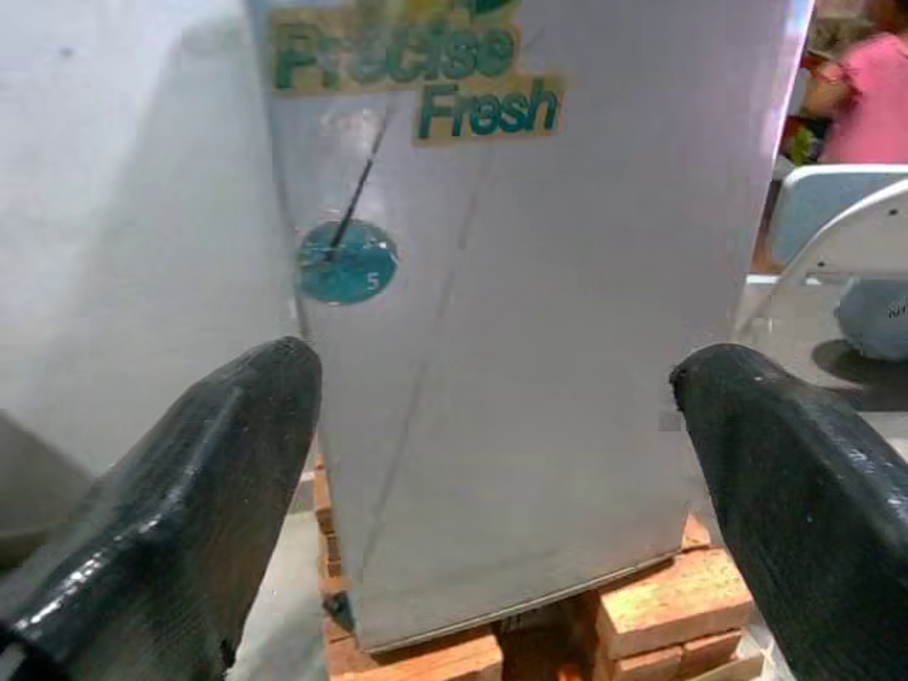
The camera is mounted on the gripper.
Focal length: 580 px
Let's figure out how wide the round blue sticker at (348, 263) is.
0.074 meters
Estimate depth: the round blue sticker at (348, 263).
0.444 meters
